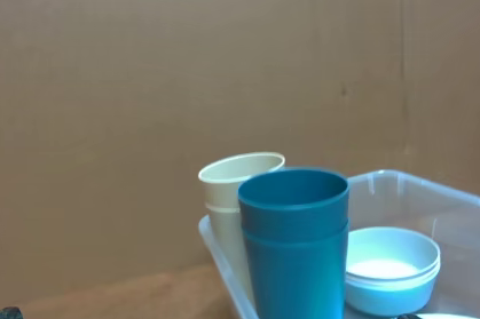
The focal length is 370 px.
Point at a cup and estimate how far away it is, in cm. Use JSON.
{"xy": [291, 230], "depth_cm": 27.1}
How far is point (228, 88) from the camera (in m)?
0.562
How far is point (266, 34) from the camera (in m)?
0.543
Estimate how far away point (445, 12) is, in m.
0.559
